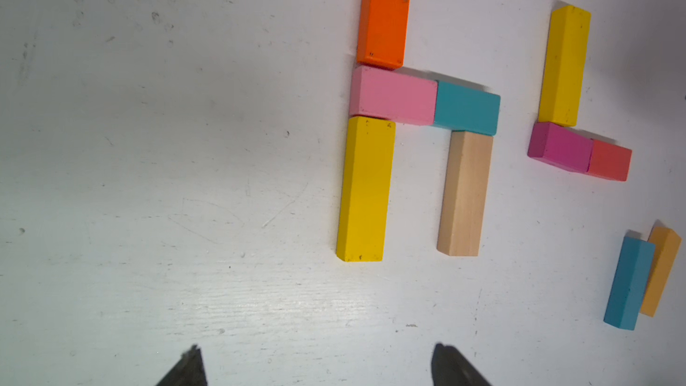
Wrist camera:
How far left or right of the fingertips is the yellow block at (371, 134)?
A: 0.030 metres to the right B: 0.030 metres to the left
A
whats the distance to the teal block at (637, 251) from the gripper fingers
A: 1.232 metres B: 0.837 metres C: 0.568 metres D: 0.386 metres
D
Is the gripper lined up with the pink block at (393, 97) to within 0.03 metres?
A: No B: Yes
A
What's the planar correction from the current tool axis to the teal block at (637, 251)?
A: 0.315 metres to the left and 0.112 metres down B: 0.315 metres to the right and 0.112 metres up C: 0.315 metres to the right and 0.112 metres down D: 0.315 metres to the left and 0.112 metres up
C
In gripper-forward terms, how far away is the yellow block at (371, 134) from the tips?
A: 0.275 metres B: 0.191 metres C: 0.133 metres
C
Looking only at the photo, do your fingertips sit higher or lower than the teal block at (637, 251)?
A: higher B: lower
B
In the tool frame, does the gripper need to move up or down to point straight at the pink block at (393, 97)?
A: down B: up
B
